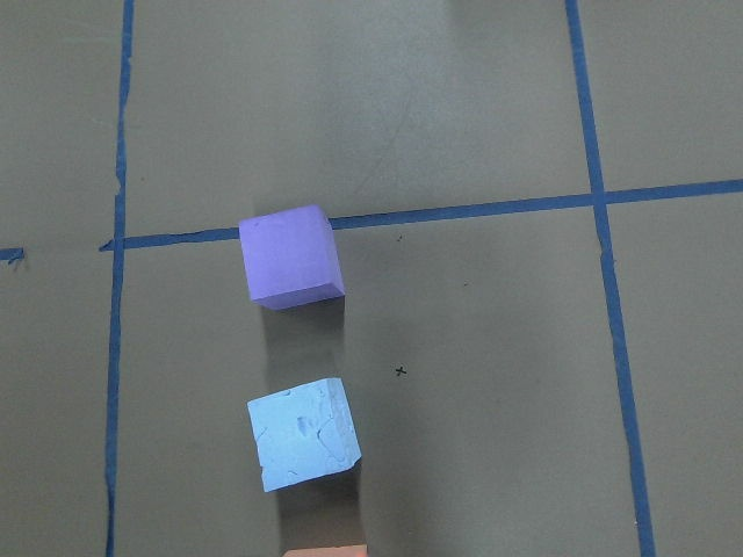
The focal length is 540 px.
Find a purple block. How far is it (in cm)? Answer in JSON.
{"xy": [290, 254], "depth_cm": 38.1}
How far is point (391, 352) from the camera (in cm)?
42.1
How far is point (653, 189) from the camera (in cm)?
42.4
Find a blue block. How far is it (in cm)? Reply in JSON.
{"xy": [304, 433], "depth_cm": 36.0}
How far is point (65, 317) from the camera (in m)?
0.453
